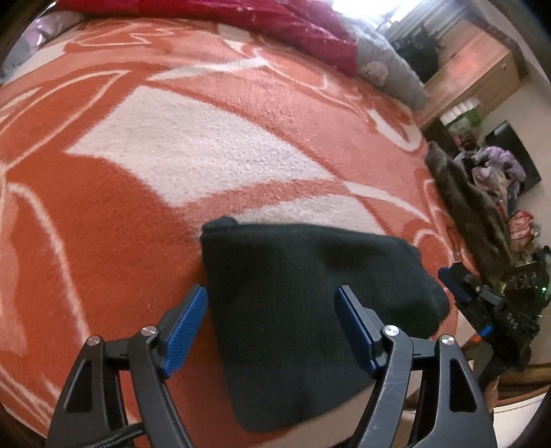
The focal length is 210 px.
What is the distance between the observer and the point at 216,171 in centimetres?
23.4

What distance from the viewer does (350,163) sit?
0.357m

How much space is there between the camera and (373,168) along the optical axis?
39.3cm

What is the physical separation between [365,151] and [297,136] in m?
0.186

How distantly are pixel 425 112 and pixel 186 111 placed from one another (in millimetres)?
2296

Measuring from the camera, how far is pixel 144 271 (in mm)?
163

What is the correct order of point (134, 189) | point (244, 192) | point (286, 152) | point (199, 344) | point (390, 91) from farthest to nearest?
point (390, 91) > point (286, 152) > point (244, 192) > point (134, 189) > point (199, 344)

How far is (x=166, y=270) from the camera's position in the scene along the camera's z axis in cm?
17.2

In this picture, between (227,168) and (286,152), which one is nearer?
(227,168)

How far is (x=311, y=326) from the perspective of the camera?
0.482ft

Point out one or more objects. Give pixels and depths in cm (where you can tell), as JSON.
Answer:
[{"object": "grey pillow", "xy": [385, 69], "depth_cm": 68.6}, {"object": "orange-and-white fleece blanket", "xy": [214, 145], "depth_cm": 24.8}, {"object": "crimson quilt", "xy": [275, 20]}, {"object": "wooden cabinet", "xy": [482, 75]}]

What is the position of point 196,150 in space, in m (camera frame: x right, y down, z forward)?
(-0.092, -0.099, 0.234)

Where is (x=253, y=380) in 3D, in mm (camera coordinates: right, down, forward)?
(-14, 110, 129)

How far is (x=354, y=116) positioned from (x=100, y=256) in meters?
0.596

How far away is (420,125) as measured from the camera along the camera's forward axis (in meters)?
1.537

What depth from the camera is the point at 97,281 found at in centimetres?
13.9

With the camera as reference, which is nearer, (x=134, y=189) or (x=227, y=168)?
(x=134, y=189)

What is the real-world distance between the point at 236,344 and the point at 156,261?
10.1 cm
